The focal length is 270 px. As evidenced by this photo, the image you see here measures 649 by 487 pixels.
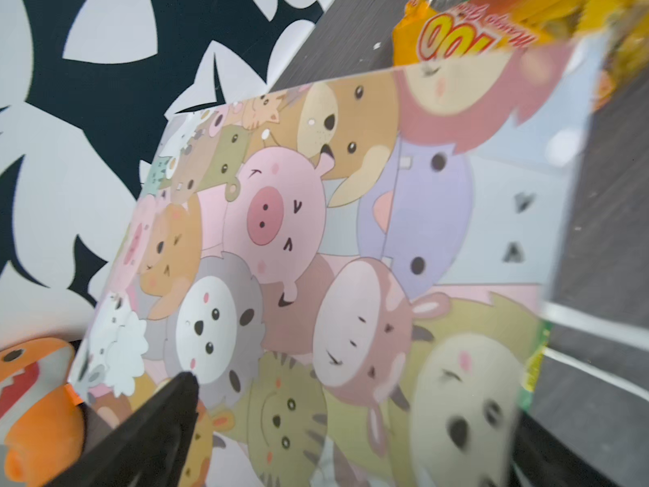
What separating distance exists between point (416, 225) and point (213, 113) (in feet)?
0.554

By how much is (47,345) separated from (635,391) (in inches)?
24.83

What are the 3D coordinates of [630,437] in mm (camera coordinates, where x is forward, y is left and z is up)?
(140, -154, -91)

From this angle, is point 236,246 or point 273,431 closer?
point 273,431

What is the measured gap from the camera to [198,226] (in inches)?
6.69

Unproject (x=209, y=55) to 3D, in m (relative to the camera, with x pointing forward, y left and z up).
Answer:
(0.324, 0.140, 0.214)

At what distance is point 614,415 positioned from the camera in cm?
14.4

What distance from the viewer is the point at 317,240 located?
0.116 meters

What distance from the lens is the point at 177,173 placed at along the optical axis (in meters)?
0.201

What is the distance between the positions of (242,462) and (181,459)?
0.054m

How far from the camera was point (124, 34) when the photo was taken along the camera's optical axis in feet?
0.900

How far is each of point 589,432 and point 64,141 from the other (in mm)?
500

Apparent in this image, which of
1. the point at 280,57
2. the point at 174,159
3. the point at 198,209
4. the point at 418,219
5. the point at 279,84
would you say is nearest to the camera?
the point at 418,219

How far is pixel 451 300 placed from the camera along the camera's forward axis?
7.7cm

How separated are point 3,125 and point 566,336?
0.500m

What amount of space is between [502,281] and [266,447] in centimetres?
11.7

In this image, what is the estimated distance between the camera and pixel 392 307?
9.3 centimetres

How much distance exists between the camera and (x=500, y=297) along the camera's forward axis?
70mm

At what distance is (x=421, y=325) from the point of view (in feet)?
0.259

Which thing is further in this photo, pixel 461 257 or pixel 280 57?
pixel 280 57

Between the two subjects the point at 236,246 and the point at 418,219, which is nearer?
the point at 418,219

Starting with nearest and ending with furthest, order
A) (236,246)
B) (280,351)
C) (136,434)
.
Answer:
1. (136,434)
2. (280,351)
3. (236,246)

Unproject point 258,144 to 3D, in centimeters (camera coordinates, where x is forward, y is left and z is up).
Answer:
(15.3, 3.7, 5.3)
